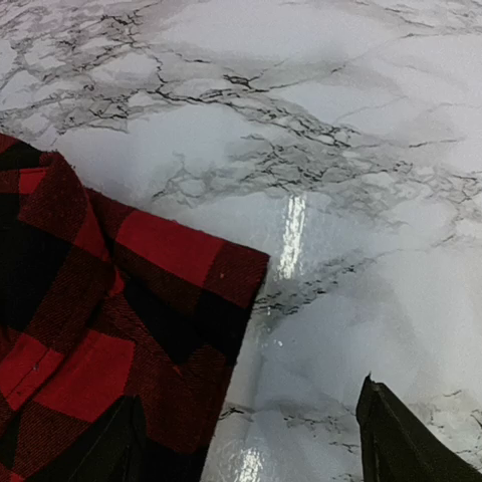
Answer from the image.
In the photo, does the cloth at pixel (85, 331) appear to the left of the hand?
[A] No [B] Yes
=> B
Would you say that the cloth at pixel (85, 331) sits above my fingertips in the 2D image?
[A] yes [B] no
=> A
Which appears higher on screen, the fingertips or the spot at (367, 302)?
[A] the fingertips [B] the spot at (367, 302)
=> B
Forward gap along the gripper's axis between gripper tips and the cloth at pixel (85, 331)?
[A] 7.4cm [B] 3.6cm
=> B
